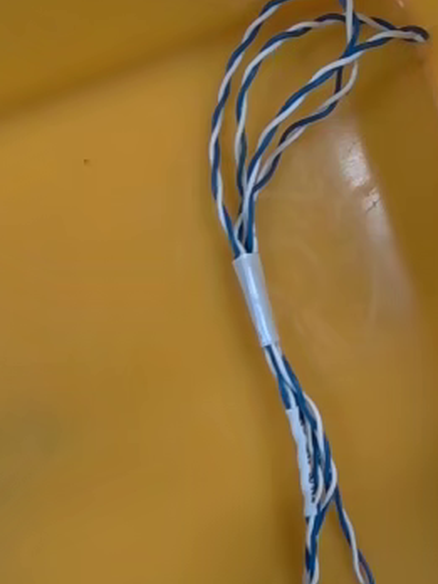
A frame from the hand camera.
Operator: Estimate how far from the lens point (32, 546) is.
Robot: 14.3 cm
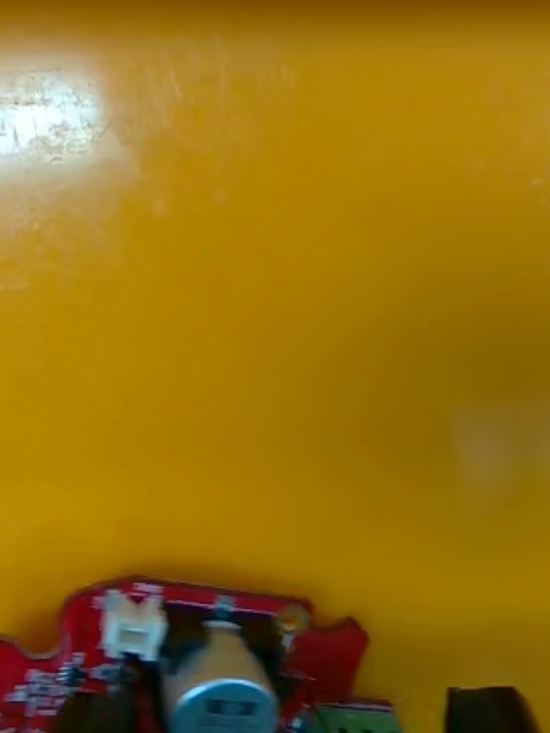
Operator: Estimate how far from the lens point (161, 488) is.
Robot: 11.5 cm
